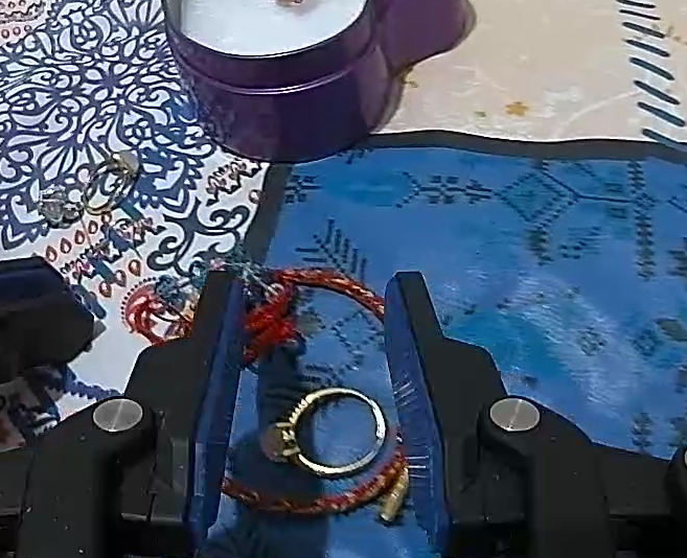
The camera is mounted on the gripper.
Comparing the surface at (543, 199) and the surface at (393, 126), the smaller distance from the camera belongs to the surface at (543, 199).
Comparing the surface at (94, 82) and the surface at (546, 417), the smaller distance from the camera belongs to the surface at (546, 417).
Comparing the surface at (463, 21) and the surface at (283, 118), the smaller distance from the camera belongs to the surface at (283, 118).
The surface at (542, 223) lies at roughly 5.8 in from the camera.
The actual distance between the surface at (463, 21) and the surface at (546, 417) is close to 6.0 in.
